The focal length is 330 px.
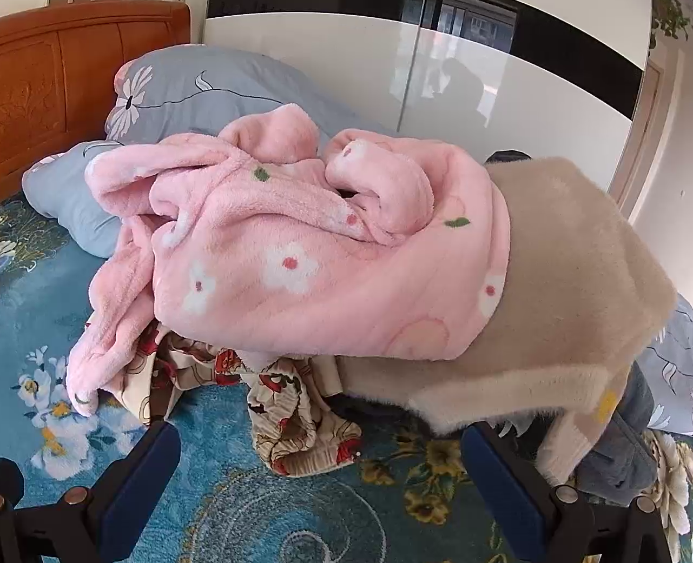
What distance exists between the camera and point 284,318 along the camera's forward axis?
185mm

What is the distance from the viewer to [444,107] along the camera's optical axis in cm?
128.7

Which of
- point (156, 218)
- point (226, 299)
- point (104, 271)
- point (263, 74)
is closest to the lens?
point (226, 299)

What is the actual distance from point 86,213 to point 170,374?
1.254 feet

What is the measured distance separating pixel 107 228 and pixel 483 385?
21.10 inches

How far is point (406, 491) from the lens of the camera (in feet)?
0.78

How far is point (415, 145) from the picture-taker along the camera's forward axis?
0.28m

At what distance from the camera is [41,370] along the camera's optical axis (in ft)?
0.83

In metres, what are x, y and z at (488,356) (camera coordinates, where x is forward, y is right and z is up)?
(0.234, 0.110, -0.054)

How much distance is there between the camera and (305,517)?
20.8 centimetres

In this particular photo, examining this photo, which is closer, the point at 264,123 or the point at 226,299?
the point at 226,299

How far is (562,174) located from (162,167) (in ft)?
1.17

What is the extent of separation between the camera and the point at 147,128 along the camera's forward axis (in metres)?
0.73

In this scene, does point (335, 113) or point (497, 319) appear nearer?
point (497, 319)

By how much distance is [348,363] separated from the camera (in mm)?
251

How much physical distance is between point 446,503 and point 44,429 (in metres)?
0.40

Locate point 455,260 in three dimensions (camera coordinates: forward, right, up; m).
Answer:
(0.213, 0.073, 0.015)

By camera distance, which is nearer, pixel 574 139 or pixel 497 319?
pixel 497 319

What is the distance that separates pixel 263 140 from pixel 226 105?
0.56m

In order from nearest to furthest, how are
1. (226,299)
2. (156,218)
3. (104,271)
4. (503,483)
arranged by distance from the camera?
1. (503,483)
2. (226,299)
3. (104,271)
4. (156,218)

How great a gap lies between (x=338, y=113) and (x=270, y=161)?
71.6 cm

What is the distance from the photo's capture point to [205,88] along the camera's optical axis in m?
0.68

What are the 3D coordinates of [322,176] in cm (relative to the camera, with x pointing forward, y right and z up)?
(25.8, -1.8, 8.5)
